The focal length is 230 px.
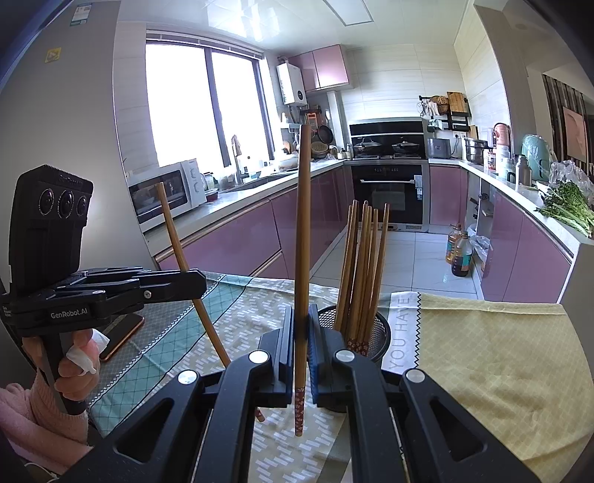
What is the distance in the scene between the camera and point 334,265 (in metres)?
1.956

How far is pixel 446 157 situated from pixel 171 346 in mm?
2572

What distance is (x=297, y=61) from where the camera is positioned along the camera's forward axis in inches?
81.05

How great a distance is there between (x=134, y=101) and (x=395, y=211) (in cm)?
250.9

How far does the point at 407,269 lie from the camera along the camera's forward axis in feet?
5.581

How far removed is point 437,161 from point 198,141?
2157mm

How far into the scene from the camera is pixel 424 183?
1961 millimetres

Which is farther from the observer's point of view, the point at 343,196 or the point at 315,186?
the point at 343,196

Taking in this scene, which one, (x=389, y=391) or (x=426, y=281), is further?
(x=426, y=281)

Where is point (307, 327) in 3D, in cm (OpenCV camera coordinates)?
(0.5, 3.5, 10.9)

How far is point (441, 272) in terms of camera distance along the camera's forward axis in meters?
1.564

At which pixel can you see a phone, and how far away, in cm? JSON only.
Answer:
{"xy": [123, 330], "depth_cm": 38.4}

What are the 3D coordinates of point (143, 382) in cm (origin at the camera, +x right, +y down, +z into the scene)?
(-25.6, 20.7, 27.0)

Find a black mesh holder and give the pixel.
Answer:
(378,330)

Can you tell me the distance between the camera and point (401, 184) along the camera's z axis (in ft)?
6.871

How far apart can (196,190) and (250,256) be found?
0.432 meters

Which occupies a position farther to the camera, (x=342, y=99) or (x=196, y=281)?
(x=342, y=99)

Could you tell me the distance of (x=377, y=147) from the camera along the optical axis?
2191 mm

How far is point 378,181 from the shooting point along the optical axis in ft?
7.204
